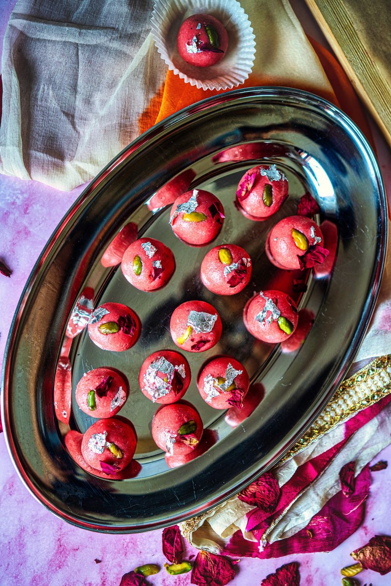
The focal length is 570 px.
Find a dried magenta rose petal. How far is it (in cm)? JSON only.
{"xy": [262, 492], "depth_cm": 30.4}
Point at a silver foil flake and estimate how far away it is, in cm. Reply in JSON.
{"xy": [186, 206], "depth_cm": 27.7}
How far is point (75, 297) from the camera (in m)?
0.296
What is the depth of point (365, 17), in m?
0.289
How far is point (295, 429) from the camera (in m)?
0.294
